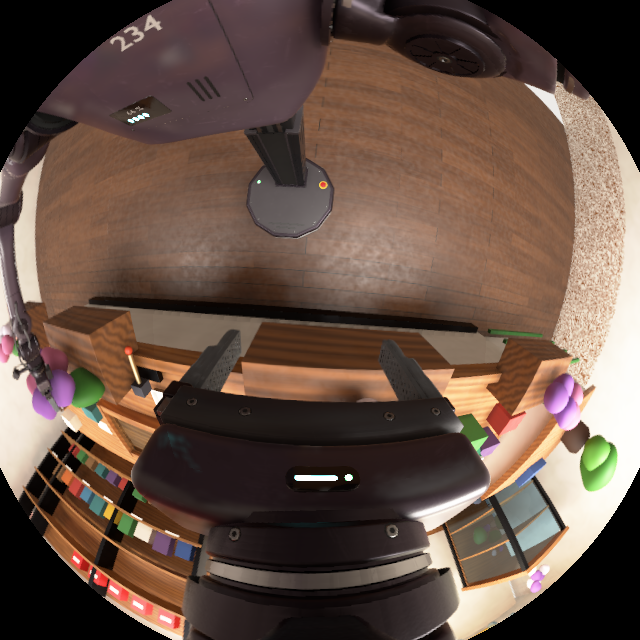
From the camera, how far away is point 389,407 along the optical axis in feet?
0.24

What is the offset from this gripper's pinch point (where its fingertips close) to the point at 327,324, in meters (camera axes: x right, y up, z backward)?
(0.059, -0.011, -1.324)

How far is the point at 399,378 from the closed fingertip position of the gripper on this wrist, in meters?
0.07

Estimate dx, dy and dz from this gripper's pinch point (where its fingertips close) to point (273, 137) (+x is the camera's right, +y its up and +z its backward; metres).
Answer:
(-0.133, 0.567, -0.297)

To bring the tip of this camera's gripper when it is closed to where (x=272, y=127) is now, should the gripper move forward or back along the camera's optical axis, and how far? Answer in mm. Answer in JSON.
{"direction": "forward", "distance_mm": 246}

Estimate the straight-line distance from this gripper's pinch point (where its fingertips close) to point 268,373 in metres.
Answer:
0.29

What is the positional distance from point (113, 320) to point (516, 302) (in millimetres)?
3160

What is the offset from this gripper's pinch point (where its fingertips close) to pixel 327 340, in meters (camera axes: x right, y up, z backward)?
(0.026, -0.032, -0.376)

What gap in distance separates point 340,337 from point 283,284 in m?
1.05

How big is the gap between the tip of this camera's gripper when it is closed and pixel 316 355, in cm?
30.7

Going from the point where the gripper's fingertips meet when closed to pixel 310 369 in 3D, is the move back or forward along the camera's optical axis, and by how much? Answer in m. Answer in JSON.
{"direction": "forward", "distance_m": 0.256}

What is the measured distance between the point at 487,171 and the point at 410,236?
1158 millimetres

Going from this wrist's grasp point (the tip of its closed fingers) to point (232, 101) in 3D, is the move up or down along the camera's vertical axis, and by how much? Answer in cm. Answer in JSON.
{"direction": "up", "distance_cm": 22.8}

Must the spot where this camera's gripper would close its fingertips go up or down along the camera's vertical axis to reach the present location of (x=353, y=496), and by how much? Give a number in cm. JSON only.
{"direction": "down", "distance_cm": 2.2}

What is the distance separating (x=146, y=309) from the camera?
4.545 feet

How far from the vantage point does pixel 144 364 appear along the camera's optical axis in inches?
23.45

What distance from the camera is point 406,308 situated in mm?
1628

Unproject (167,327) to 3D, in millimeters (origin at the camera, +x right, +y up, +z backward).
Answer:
(-1010, -50, -1154)

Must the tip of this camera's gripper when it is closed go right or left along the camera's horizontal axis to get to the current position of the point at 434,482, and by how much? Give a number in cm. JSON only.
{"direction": "right", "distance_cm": 3.8}

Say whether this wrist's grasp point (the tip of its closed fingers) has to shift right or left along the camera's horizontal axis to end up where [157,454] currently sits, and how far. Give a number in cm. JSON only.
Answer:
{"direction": "left", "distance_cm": 3.9}
